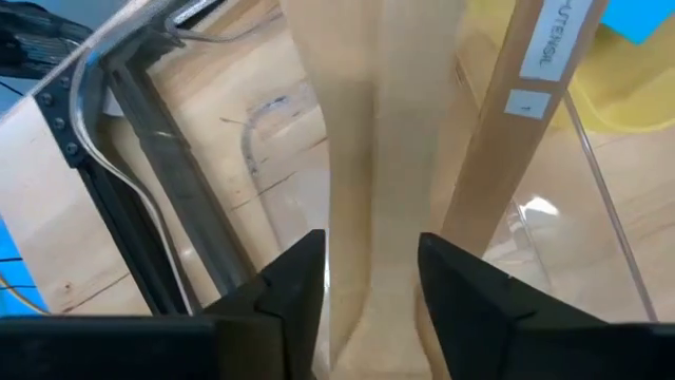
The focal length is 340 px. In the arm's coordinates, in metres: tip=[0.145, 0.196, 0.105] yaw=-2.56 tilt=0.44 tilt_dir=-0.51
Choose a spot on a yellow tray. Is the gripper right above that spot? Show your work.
Yellow tray: at (622, 88)
Spot straight below the gripper: (393, 230)
Gap right in the picture ≈ 0.124 m
Gap up in the picture ≈ 0.078 m
Picture right, in the arm's axes = (cos(yaw), sin(yaw)) = (cos(-2.56), sin(-2.56)) = (-0.836, -0.549)
Picture up, in the arm's axes = (-sin(yaw), cos(yaw)) = (0.549, -0.836)
Move = gap right * picture right + gap up * picture up = 0.124 * (-0.836, -0.549) + 0.078 * (0.549, -0.836) = (-0.061, -0.133) m
Goal = tip + move = (0.145, 0.196) + (-0.061, -0.133) = (0.084, 0.063) m
Length of the move = sqrt((-0.061)^2 + (-0.133)^2) = 0.146 m
Lined up (within 0.02 m)? 0.146 >= 0.02, so no
